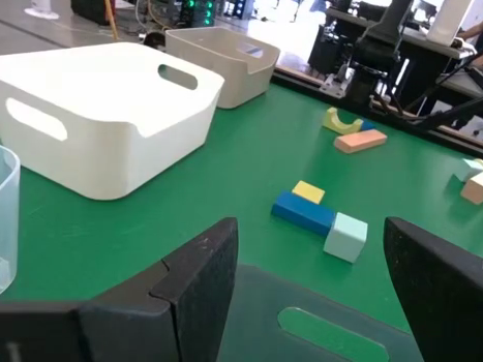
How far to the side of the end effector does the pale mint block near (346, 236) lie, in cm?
4.9 cm right
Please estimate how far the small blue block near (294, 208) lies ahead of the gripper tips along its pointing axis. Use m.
0.205 m
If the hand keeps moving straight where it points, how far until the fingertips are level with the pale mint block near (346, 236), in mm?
165 mm
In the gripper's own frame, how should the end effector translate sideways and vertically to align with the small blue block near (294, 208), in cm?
0.3 cm right; 8.5 cm down
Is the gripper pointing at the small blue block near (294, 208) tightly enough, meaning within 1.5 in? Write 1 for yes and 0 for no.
0
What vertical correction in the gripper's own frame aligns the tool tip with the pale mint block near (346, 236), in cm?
9.4 cm down
